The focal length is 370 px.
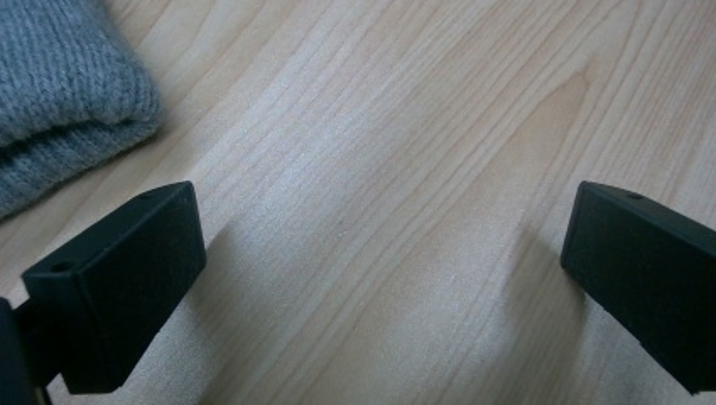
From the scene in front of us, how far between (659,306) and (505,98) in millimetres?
73

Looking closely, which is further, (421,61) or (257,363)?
(421,61)

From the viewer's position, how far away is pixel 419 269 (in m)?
0.094

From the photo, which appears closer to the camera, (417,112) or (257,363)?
(257,363)

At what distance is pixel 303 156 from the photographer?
4.20 inches

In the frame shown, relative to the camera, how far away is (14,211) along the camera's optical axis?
3.90 inches

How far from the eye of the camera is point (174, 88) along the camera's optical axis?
11.6 centimetres

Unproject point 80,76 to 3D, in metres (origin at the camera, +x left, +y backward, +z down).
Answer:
(0.064, -0.084, -0.029)

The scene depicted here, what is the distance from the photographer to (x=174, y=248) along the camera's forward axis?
0.238 ft

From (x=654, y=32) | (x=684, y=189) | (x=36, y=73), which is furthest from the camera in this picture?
(x=654, y=32)

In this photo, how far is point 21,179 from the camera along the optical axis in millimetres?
91

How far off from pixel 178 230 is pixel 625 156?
0.401ft

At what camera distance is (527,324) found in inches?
3.50

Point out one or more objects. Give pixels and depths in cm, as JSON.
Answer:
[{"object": "grey mitten", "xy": [58, 102], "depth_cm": 8.1}]

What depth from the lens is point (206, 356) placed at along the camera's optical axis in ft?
0.282

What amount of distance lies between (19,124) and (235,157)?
47 millimetres

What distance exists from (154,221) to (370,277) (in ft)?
0.167

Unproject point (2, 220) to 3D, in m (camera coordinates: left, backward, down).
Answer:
(0.096, -0.098, 0.005)
